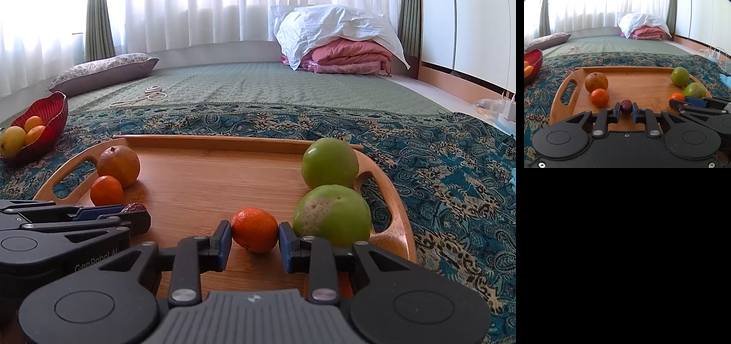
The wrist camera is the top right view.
Question: What would you say the width of the small tangerine at (599,97) is in centimeters? Reply in plain English.
Answer: 3.7 centimeters

Question: Who's farther from the camera here, the dark red date at (626,107) or the wooden tray at (640,89)? Reply in plain English.
Answer: Farther: the wooden tray

Question: dist the dark red date at (626,107) to the small tangerine at (599,97) in centimeters? Reply in plain English.
Answer: The distance is about 5.4 centimeters.

